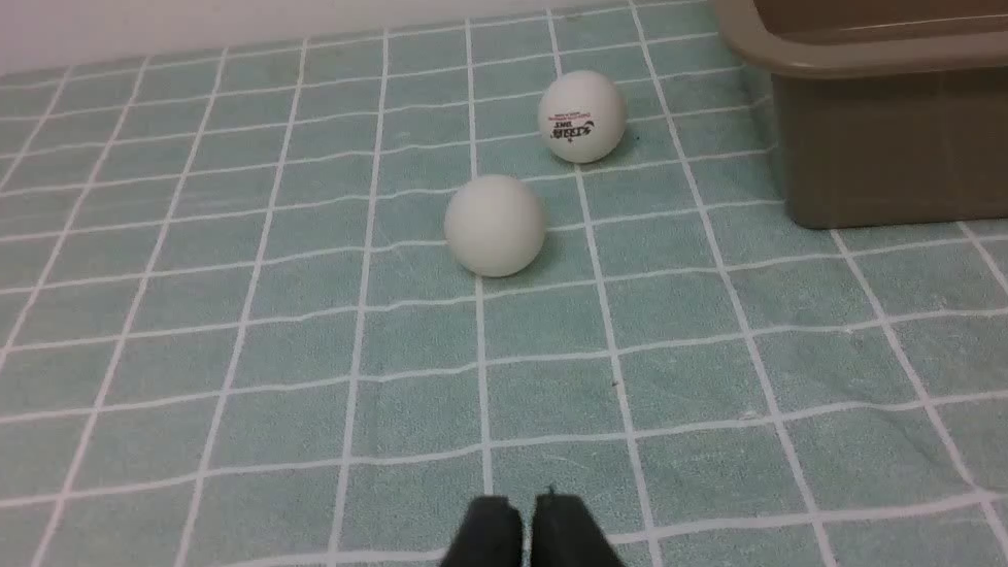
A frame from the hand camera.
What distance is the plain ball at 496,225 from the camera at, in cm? The camera is 35.1 centimetres from the plain ball at 496,225.
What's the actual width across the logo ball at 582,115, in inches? 1.5 inches wide.
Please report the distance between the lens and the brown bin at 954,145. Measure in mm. Estimated at 333 millimetres.
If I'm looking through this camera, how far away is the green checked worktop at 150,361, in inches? Roughly 13.7 inches.
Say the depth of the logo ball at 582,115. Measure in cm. Approximately 40.6 centimetres.
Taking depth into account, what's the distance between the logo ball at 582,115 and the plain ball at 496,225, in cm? Close to 8.6 centimetres.
